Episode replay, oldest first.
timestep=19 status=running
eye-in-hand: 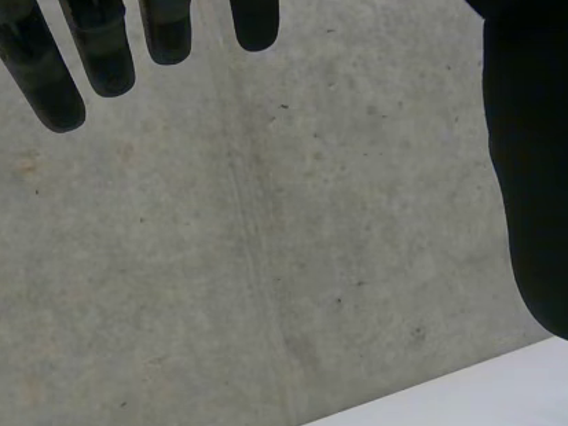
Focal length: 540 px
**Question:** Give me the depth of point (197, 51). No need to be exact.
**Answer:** Depth: 0.69 meters.

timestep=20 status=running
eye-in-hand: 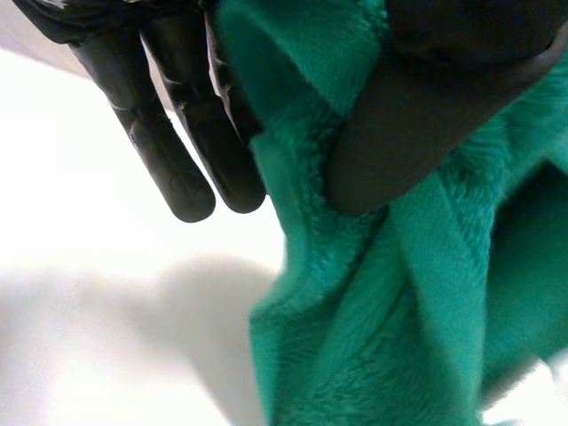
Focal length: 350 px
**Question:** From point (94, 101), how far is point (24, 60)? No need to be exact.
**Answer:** They're about 0.14 meters apart.

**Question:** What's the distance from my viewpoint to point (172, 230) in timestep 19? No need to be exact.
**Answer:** Approximately 0.67 meters.

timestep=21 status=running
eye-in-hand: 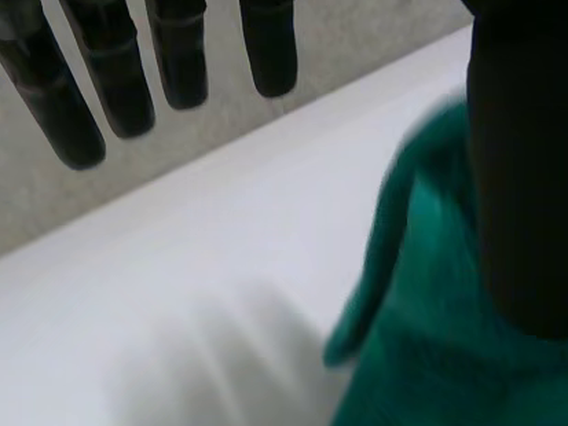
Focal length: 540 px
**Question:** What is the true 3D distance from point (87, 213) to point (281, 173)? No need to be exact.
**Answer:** 0.28 meters or so.

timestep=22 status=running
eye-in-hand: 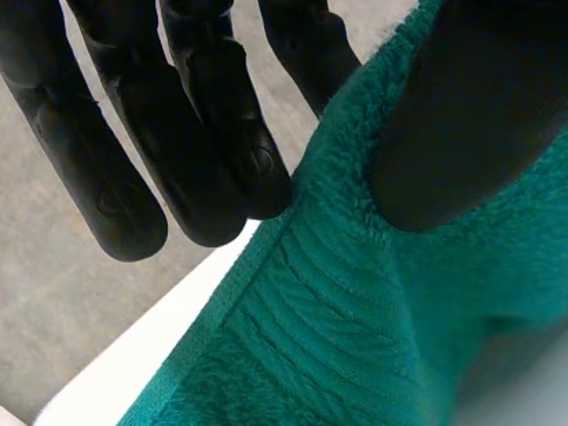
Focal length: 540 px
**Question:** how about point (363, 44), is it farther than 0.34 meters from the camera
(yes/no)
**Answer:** Yes.

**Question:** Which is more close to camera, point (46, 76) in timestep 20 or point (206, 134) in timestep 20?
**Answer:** Point (206, 134) in timestep 20 is nearer.

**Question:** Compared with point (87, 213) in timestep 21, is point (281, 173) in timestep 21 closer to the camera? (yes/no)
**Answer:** Yes.

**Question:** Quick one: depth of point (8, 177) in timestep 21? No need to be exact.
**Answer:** About 0.59 meters.

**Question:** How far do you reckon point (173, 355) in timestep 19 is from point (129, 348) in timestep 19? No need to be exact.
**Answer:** I'd say 0.06 meters.

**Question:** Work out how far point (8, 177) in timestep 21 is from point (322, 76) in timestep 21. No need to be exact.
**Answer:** Straight line: 0.39 meters.

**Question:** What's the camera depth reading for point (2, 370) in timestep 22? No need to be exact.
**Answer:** Point (2, 370) in timestep 22 sits about 0.72 meters away.

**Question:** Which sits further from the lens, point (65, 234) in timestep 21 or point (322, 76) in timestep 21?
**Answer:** Point (322, 76) in timestep 21 is the more distant one.

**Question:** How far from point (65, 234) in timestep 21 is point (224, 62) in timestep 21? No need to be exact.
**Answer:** My estimate is 0.27 meters.

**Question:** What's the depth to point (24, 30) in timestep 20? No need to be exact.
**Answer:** Roughly 0.53 meters from the viewpoint.

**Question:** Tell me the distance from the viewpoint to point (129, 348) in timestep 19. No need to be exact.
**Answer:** Roughly 0.65 meters.

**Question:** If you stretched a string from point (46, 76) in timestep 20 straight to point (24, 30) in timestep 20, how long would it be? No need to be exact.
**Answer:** Approximately 0.11 meters.

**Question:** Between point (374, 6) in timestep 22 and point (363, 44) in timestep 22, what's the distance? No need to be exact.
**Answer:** 0.06 meters or so.

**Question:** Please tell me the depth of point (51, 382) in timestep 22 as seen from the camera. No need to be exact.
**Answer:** Maybe 0.75 meters.

